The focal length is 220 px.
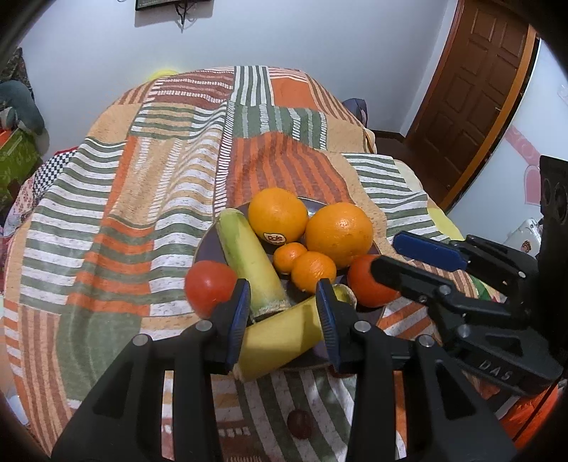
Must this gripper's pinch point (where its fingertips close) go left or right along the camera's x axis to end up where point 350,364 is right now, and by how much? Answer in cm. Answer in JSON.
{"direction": "right", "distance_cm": 2.3}

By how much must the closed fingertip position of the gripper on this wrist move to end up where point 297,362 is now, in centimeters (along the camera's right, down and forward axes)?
(1.0, 6.8, 1.6)

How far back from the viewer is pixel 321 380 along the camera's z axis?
5.91 inches

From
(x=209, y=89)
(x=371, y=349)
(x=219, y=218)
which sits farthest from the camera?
(x=209, y=89)

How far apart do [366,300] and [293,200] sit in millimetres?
117

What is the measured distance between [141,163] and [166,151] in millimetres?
45

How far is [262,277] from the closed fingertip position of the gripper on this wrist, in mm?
46

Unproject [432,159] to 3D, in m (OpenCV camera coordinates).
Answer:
(1.388, -0.651, 1.634)

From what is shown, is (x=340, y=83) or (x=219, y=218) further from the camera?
(x=340, y=83)

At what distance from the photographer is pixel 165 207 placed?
0.228 metres

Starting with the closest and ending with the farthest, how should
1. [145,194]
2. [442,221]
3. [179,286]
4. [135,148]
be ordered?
[179,286]
[145,194]
[135,148]
[442,221]

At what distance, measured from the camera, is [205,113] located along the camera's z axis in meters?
0.381

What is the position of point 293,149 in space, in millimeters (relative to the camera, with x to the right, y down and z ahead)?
(15, -138, 365)

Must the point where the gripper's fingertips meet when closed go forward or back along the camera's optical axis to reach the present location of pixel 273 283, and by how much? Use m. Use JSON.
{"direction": "forward", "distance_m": 0.042}

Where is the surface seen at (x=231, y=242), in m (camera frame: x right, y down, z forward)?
(-0.048, 0.012, 0.192)

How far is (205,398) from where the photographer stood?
0.044 meters

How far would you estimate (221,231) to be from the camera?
0.663ft

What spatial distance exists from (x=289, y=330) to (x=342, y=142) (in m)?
0.425

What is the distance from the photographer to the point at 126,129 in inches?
11.33

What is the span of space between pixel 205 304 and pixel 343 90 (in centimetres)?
166.4

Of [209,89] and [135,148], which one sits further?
[209,89]

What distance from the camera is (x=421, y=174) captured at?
1.660 metres

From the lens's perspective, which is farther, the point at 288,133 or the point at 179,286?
the point at 288,133

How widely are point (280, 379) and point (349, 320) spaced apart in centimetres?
10.9

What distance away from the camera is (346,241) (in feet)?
0.591

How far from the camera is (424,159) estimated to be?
67.98 inches

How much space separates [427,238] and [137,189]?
0.321m
